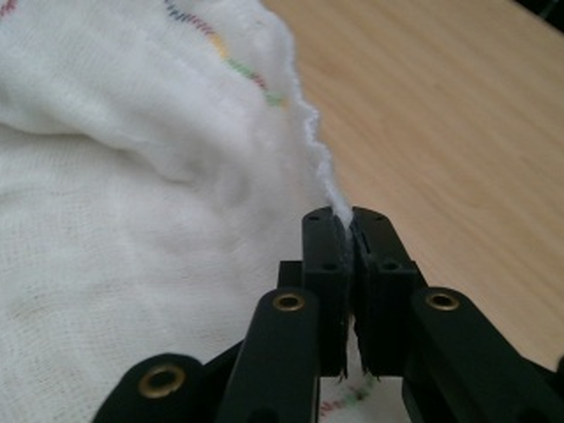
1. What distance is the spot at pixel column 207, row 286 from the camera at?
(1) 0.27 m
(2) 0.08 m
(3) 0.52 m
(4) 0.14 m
4
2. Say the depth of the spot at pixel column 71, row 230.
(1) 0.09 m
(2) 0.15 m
2
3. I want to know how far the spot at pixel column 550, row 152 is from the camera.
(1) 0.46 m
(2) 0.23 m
2
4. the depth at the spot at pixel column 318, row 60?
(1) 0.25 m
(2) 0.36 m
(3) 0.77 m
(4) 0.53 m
1
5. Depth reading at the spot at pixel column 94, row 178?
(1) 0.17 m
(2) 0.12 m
1
